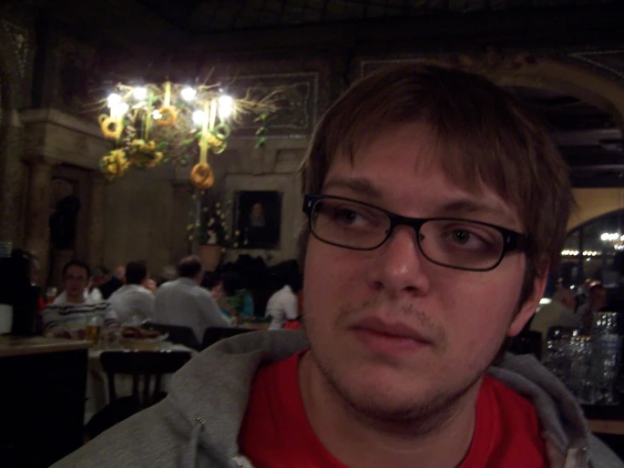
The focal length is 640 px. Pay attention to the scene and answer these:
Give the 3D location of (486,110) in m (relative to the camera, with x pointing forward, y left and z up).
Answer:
(1.07, -0.30, 0.21)

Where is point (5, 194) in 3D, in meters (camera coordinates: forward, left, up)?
(7.97, 3.79, 0.49)

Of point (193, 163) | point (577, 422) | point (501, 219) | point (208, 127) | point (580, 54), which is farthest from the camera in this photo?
point (193, 163)

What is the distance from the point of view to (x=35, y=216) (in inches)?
323

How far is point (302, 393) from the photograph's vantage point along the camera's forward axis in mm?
1117

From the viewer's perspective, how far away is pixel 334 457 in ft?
3.41

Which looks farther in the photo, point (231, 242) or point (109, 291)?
point (231, 242)

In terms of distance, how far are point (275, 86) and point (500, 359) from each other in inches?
273

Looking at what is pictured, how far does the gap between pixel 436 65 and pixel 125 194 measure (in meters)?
9.63

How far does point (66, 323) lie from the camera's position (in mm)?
4583

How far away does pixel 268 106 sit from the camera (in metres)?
7.18

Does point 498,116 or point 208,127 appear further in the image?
point 208,127

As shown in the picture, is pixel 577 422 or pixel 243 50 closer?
pixel 577 422

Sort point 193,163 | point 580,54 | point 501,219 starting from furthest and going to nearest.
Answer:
point 193,163 > point 580,54 > point 501,219

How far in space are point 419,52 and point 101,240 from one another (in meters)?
5.28

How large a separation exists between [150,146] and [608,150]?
9159mm

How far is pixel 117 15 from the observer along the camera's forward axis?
26.9 ft

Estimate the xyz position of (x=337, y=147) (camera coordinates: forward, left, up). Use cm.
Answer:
(111, -4, 15)

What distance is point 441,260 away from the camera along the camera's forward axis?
0.98 metres

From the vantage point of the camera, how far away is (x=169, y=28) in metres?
8.34

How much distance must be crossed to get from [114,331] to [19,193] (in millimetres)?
4630

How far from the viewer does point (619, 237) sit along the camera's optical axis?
14234 mm

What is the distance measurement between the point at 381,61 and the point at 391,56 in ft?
0.44
